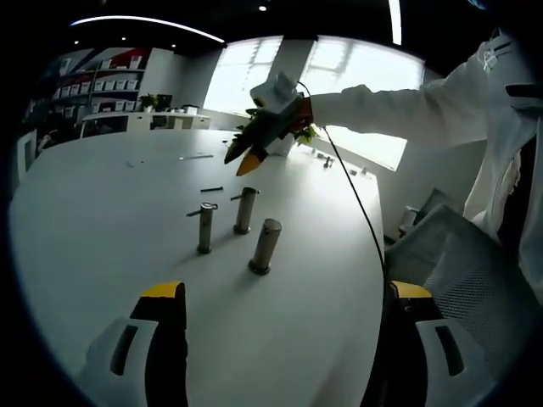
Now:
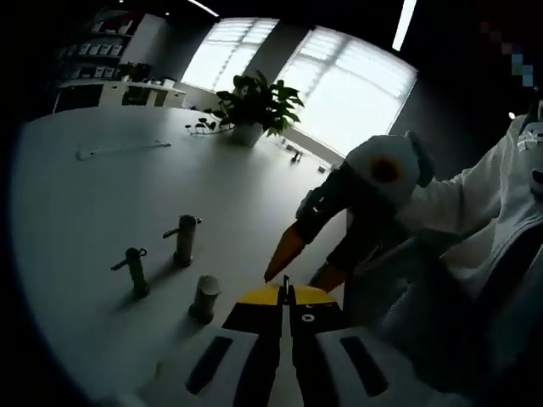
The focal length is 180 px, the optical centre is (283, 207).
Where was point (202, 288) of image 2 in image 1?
[267, 225]
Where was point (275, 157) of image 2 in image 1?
[308, 163]
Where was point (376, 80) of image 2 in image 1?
[388, 79]
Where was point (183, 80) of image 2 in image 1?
[206, 107]
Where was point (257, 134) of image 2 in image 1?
[289, 145]
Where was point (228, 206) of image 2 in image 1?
[274, 196]
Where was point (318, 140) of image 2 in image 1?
[346, 147]
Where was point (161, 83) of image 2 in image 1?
[184, 111]
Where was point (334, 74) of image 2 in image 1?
[348, 79]
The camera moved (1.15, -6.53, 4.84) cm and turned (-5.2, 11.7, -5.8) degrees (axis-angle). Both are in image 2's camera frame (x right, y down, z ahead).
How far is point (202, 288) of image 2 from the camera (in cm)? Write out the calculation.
Match in image 1: (267, 225)
Lens distortion: too large to triangulate
Depth ≈ 12.0 cm
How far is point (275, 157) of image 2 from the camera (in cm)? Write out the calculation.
Match in image 1: (308, 163)
Lens distortion: small
Without the rotation = (308, 163) rotated by (5.2, -11.7, 5.8) degrees = (277, 147)
Shift in y = 147 − 157 = -10 px
Pixels from centre = 147 − 207 = -60 px
Depth = (focal length × move down − pixels from centre × move ahead) / shift = (180 × (-6.53) − (-60) × 4.84) / (-10) = (-1175.4 − (-290.4)) / (-10) = -885 / (-10) = 88.5 cm
